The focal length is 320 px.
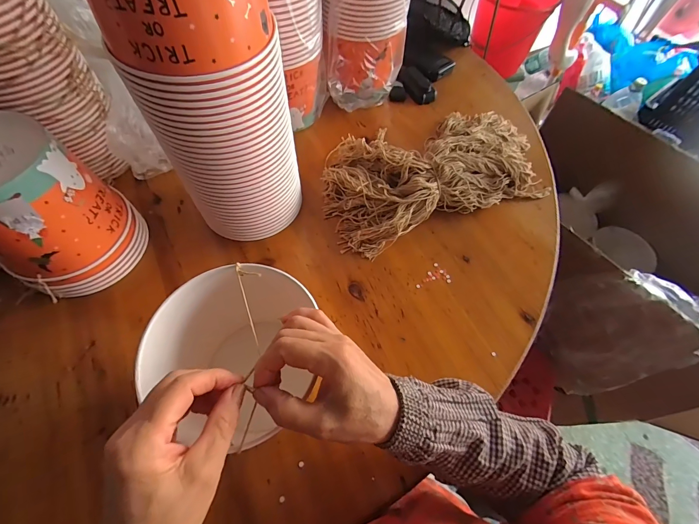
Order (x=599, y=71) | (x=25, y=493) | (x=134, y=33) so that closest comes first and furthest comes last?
(x=134, y=33) → (x=25, y=493) → (x=599, y=71)

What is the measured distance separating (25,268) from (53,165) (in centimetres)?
13.6

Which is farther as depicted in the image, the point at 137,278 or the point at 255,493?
the point at 137,278

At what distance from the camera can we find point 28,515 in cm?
32.7

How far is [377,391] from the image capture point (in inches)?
9.17

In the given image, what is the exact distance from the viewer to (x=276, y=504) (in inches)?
13.36

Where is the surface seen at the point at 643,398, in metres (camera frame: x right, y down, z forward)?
(0.577, 0.268, 0.620)

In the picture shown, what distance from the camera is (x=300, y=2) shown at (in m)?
0.432

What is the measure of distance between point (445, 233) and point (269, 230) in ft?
0.928

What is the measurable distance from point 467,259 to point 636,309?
1.065ft

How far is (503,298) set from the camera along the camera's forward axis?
1.494 feet

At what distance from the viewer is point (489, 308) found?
450 millimetres

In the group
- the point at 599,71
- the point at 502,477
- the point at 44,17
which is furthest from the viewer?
the point at 599,71

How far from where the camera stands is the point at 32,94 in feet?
1.367

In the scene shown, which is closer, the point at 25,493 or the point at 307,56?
the point at 25,493

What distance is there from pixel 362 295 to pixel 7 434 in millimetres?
444

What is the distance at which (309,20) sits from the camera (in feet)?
1.512

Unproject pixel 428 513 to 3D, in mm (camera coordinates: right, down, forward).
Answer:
(81, 256, 322)

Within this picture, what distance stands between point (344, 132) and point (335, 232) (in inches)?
9.60

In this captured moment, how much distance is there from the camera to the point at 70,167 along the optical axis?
363mm

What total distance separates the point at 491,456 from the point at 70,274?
1.720 ft

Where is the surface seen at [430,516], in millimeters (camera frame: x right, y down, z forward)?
(81, 253, 314)

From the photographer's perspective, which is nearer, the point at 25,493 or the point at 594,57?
the point at 25,493
